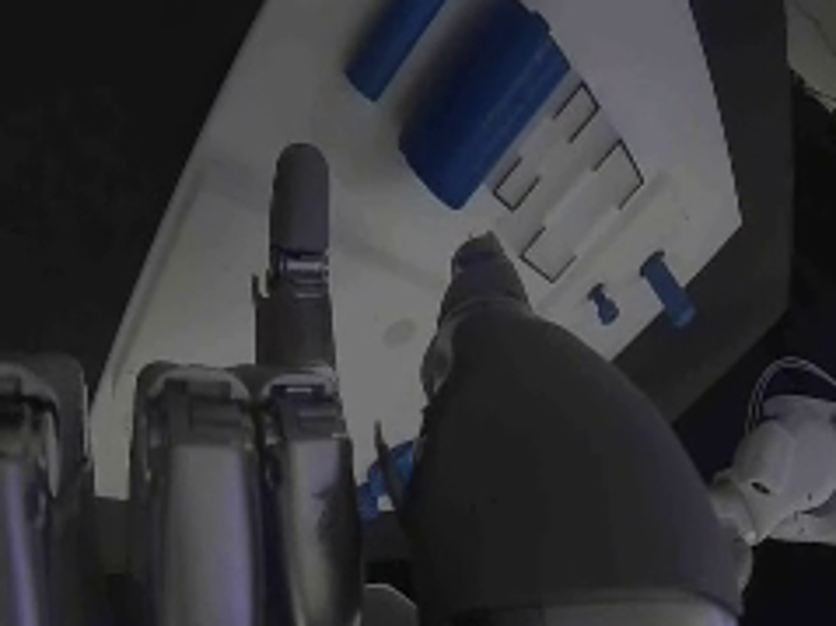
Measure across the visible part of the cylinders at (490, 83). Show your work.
Actual size ≈ 5.9 cm
Endpoints: (420, 176), (541, 18)
Size in the image = √((541 − 420)² + (176 − 18)²) = 199 px
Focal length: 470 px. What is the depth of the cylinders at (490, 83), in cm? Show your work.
Distance from the camera = focal length × actual size ÷ size in the image = 470 × 5.9 ÷ 199 = 13.9 cm
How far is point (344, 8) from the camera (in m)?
0.136
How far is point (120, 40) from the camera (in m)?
0.122
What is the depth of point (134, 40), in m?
0.123
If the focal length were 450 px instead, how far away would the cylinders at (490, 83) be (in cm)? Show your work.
Distance from the camera = focal length × actual size ÷ size in the image = 450 × 5.9 ÷ 199 = 13.3 cm
